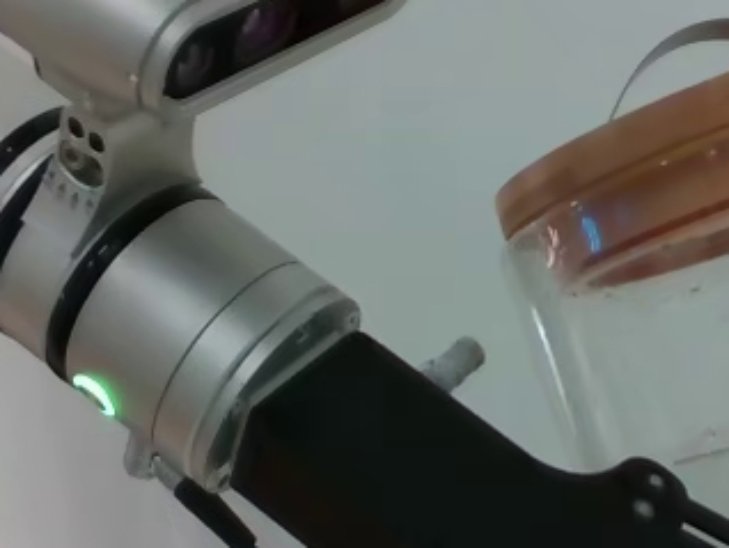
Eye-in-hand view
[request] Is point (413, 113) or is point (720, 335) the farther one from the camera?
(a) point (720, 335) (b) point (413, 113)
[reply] b
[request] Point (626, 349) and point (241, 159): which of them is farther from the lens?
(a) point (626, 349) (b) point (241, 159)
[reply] b
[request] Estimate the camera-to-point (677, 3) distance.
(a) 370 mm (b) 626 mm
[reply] b
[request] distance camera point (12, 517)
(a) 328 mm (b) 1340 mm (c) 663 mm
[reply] b
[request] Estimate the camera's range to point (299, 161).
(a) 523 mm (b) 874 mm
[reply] b
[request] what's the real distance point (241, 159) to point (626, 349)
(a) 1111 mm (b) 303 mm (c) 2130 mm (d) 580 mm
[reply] d
